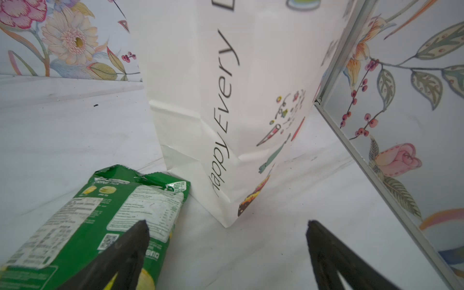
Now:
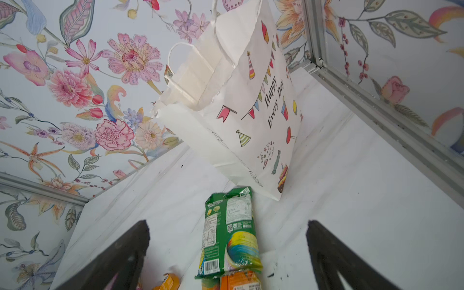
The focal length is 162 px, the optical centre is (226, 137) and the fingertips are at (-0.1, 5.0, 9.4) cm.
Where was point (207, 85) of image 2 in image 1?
out of view
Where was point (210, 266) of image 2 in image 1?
out of view
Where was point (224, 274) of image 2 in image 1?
out of view
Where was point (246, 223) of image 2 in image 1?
[151, 247]
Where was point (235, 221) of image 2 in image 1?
[128, 232]
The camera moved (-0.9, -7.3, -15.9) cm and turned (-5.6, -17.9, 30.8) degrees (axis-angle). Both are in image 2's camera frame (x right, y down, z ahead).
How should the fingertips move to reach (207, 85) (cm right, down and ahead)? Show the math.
Match in image 1: out of view, so can't triangulate
Estimated depth ≈ 30.2 cm
Right of the camera ≈ -3.4 cm
Down from the camera ≈ -8.9 cm
Offset = (right, down, depth) − fingertips = (-3.4, -8.9, 30.2) − (-0.1, 5.0, 9.4) = (-3.3, -13.9, 20.8) cm
Between the fingers? no
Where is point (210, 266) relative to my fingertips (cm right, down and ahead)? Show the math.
Match in image 1: out of view, so can't triangulate
Estimated depth ≈ 29.9 cm
Right of the camera ≈ -2.8 cm
Down from the camera ≈ 22.4 cm
Offset = (right, down, depth) − fingertips = (-2.8, 22.4, 29.9) − (-0.1, 5.0, 9.4) = (-2.7, 17.4, 20.5) cm
Between the fingers? no
